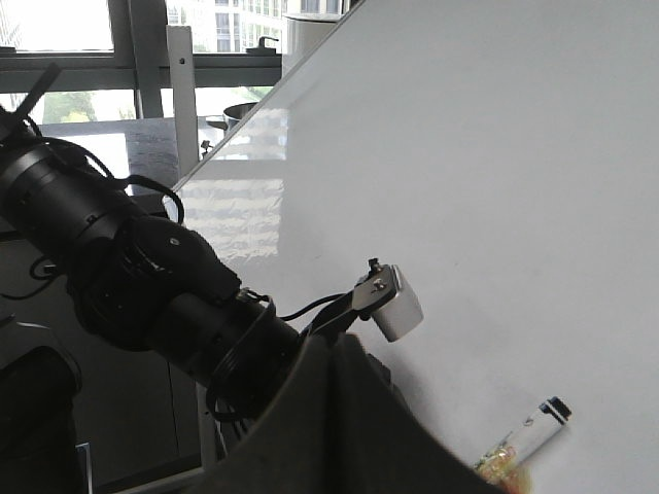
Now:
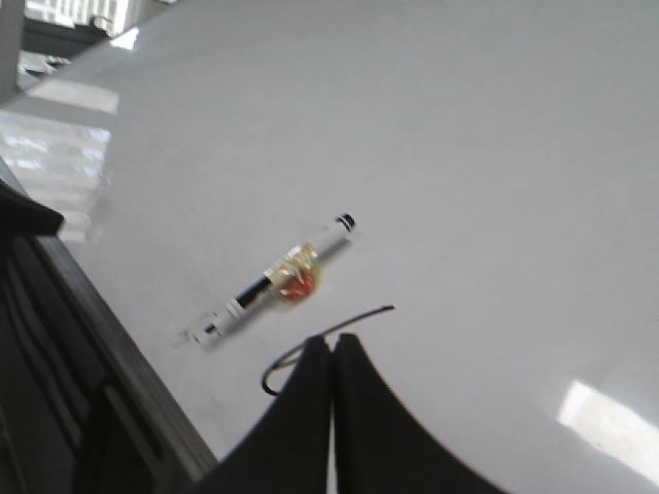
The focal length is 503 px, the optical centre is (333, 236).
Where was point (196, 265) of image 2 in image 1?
hidden
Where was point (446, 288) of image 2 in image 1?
out of view
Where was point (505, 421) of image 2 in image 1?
out of view
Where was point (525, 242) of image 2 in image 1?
out of view
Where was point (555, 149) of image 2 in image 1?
out of view
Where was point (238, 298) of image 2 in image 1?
out of view
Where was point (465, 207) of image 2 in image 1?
out of view
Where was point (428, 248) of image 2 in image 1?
out of view
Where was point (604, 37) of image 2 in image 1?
out of view
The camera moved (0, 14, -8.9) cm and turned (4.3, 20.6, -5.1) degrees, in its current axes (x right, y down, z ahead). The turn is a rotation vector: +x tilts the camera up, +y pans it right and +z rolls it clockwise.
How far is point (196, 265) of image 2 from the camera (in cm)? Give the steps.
Same point in image 1: hidden, so can't triangulate
Estimated depth ≈ 44.4 cm
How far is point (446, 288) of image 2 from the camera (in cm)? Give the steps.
Same point in image 1: out of view, so can't triangulate
Estimated depth ≈ 35.7 cm
